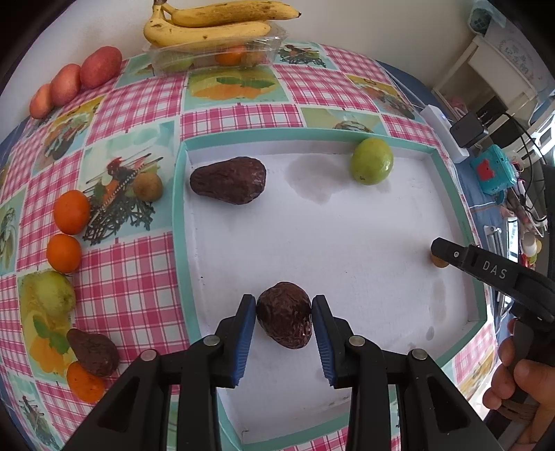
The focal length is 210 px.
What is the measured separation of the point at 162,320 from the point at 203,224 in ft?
0.257

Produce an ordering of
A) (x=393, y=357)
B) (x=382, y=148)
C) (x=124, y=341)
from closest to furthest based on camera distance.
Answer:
(x=393, y=357) → (x=124, y=341) → (x=382, y=148)

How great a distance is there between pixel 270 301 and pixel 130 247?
119 mm

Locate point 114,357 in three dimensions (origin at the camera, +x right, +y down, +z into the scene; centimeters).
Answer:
(-12.9, 8.7, 10.9)

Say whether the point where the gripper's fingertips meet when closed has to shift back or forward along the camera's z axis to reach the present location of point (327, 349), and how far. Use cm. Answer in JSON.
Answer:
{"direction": "back", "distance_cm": 5.5}

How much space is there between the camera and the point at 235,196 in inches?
5.51

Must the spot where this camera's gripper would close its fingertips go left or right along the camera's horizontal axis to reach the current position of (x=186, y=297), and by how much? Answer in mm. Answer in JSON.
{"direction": "left", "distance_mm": 56}

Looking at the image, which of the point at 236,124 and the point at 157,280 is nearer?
the point at 157,280

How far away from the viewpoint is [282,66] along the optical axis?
0.772ft

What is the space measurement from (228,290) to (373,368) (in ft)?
0.360

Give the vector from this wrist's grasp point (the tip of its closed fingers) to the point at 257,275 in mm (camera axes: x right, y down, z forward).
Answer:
(-16, -12, 20)

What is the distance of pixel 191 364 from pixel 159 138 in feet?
0.650

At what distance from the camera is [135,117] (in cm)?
16.2

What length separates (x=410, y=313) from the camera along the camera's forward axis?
6.57 inches

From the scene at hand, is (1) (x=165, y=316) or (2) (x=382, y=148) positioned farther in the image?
(2) (x=382, y=148)

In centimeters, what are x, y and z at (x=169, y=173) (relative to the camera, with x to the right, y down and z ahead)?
(-9.8, -6.1, 16.0)

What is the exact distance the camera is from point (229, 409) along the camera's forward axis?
0.384 feet

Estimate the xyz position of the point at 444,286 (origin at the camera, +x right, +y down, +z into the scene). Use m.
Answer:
(0.182, 0.047, 0.184)

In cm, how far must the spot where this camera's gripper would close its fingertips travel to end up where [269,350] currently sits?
4.2

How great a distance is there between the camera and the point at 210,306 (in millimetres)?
138

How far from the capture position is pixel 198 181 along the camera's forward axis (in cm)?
14.0

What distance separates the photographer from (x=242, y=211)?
0.161m

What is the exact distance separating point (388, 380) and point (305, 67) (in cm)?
37.5

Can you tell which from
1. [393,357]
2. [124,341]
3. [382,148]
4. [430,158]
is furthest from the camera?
[430,158]

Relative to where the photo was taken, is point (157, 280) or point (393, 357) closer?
point (393, 357)

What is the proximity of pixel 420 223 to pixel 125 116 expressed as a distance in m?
0.353

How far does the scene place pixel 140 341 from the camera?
0.402 ft
